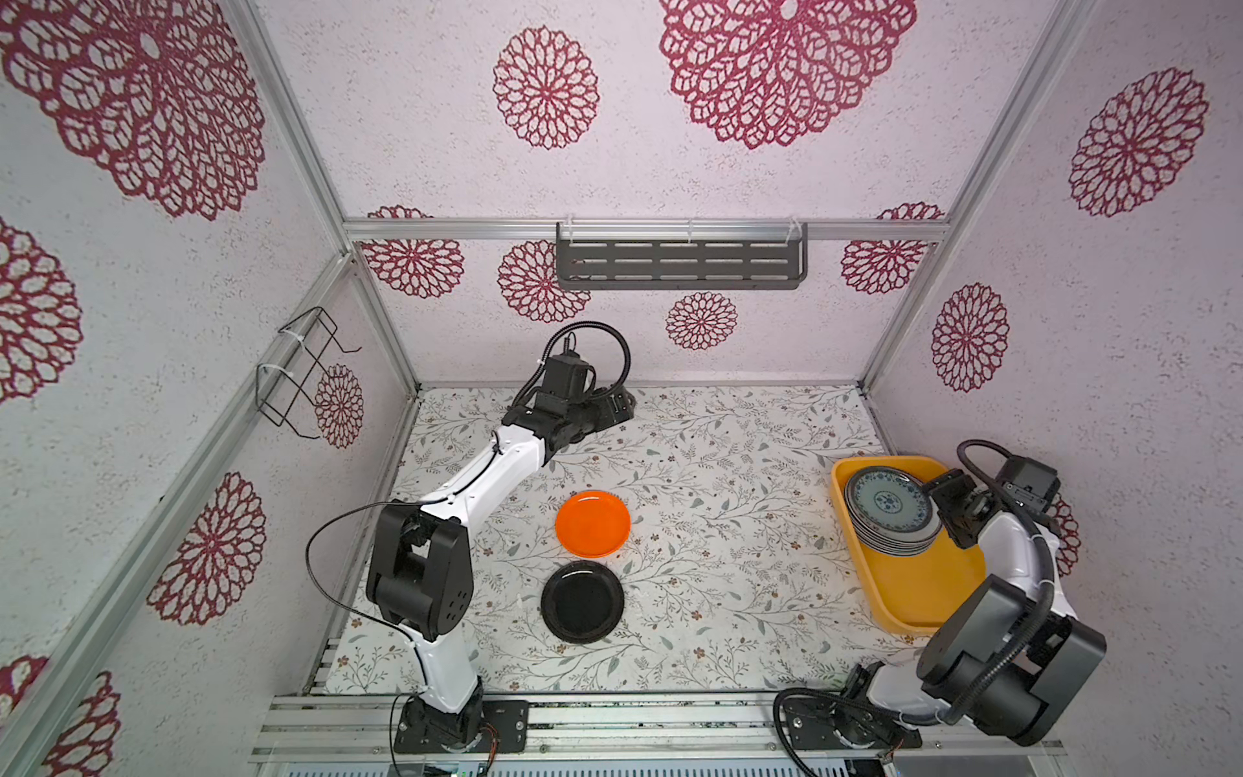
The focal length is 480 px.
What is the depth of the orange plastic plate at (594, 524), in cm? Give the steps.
Opposite edges: (568, 498), (619, 550)
Physical size ≈ 15.0 cm
Size in the image = √((619 - 568)² + (550 - 498)²) = 73 px
Depth = focal length × physical size / size in the image = 480 × 15.0 / 73 = 98.6 cm
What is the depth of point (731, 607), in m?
0.883
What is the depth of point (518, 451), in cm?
59.9
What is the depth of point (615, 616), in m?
0.850
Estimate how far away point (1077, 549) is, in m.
0.722
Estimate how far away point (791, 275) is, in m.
0.963
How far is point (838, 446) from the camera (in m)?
1.119
